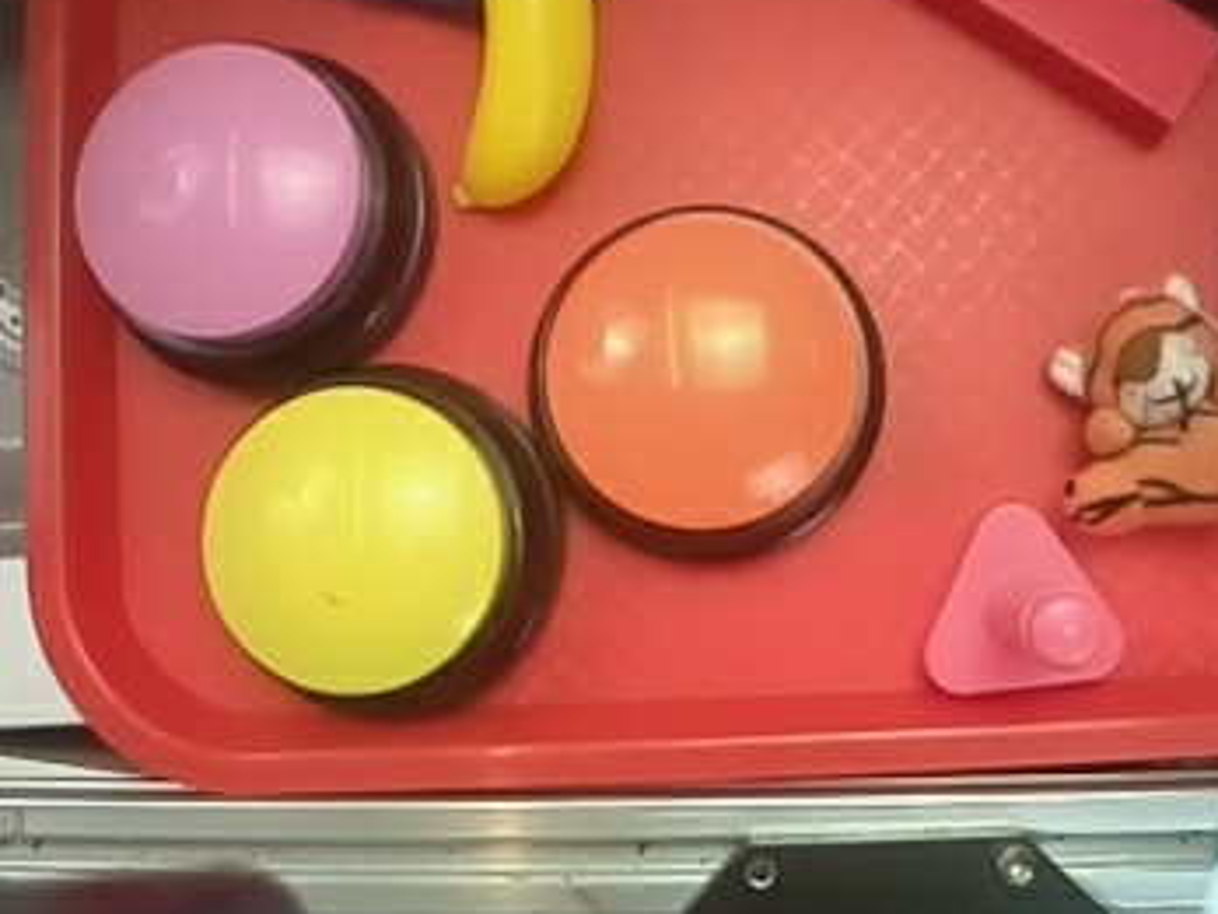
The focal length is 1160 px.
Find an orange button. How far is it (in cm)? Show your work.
Location: (705, 376)
Edge pixels: (705, 208), (705, 558)
Apparent size = 558 - 208 = 350 px
Actual size ≈ 8.1 cm
Distance from the camera = focal length · actual size / apparent size = 1160 · 8.1 / 350 = 26.8 cm
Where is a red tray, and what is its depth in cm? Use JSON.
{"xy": [771, 705], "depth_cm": 28.3}
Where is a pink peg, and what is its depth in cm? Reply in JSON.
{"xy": [1023, 618], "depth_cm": 25.5}
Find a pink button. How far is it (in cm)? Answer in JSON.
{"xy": [246, 201], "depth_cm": 26.0}
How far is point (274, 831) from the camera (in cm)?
28.2
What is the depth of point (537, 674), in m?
0.285
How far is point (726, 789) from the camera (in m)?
0.279
